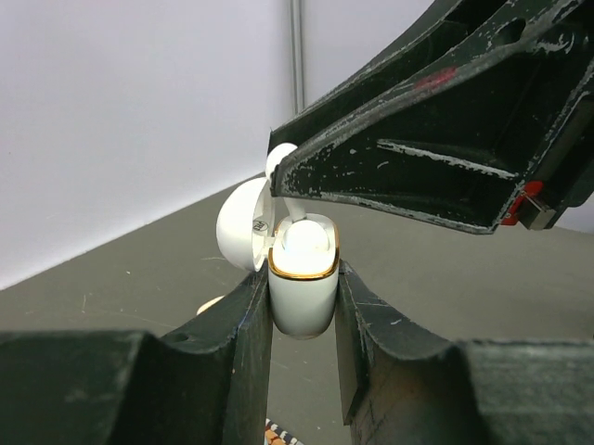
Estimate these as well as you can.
**Guess how far the spot at pixel (44, 21) is from the lens. I need it in centimetres.**
53

**From the camera, how far is the spot at pixel (48, 102)? I need it in centimetres.**
56

**Please report the distance between the lens and the spot at pixel (196, 146). I need it in centimetres.**
79

**How far do you reckon the spot at pixel (71, 62) is from the spot at pixel (251, 274)? I need it in centimetres.**
62

**Please compare the spot at pixel (127, 69) and the spot at pixel (368, 205) and say which is nearer to the camera.**
spot at pixel (368, 205)

**Range to the spot at pixel (251, 274)? I need it in centimetres.**
13

